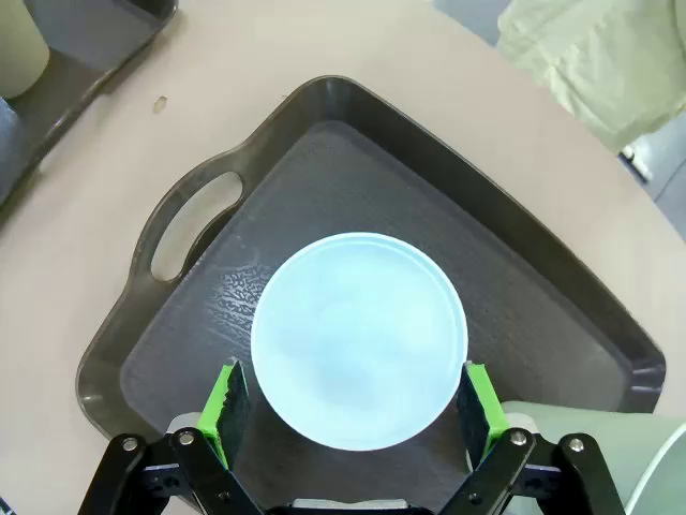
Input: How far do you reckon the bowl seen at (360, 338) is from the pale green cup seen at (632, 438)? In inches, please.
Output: approx 5.4 inches
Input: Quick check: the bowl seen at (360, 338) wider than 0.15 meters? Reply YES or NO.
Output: NO.
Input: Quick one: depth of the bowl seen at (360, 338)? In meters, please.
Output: Looks like 0.194 meters.
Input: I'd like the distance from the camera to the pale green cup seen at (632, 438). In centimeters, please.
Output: About 11.6 centimeters.
